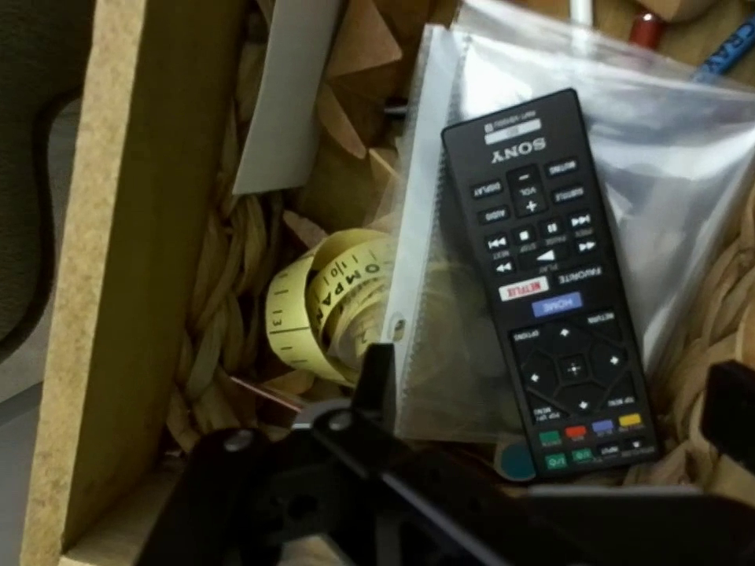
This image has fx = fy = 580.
the black Sony remote at (557, 276) measured length: 125 millimetres
distance from camera to the black Sony remote at (557, 276): 186 millimetres
the black Sony remote at (557, 276) physical width: 42 millimetres
